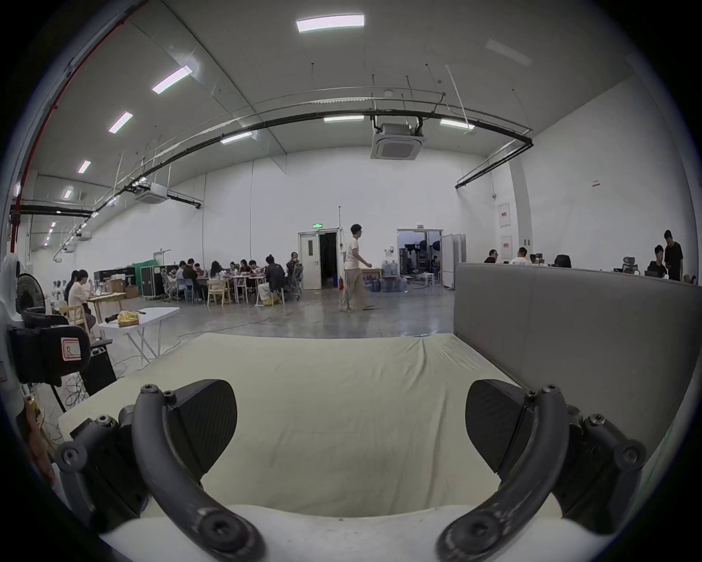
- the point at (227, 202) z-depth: 6.99m
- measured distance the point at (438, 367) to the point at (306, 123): 6.89m
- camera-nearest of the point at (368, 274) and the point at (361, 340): The point at (361, 340)
